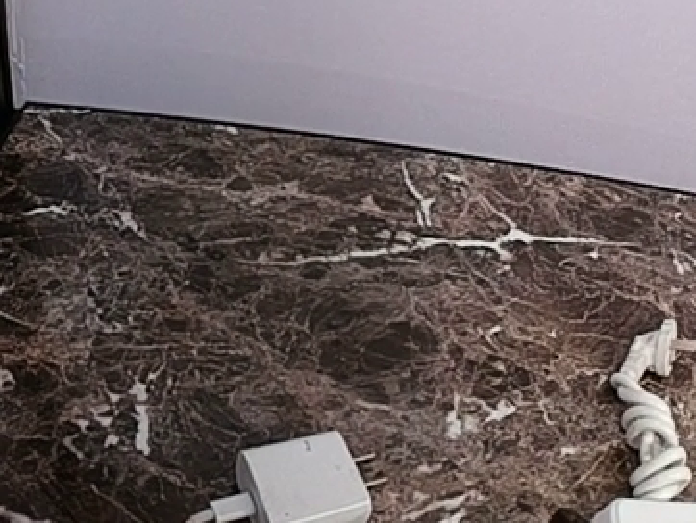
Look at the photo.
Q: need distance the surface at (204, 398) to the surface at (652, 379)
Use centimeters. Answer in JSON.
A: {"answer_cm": 25.9}
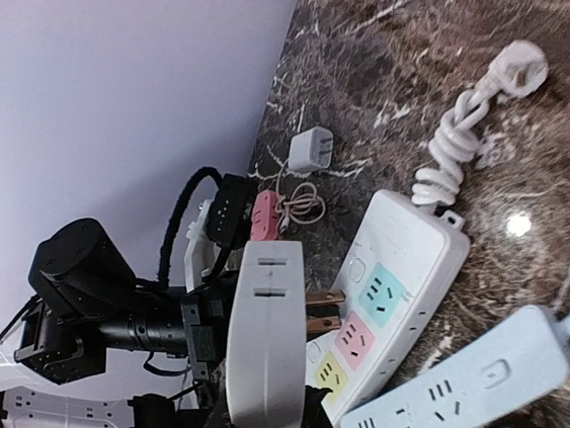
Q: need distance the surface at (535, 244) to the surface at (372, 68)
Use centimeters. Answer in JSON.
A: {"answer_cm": 22.9}
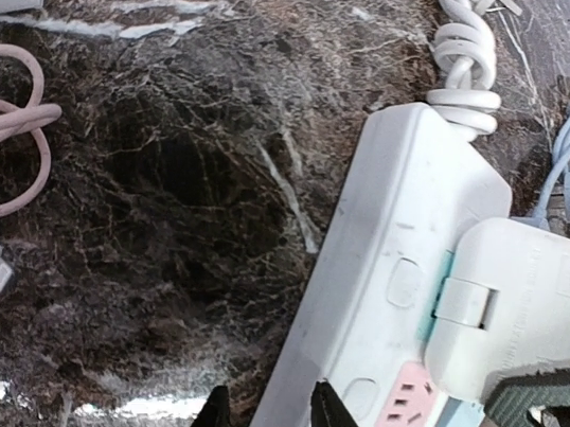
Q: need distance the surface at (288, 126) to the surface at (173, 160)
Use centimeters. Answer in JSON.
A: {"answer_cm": 4.2}
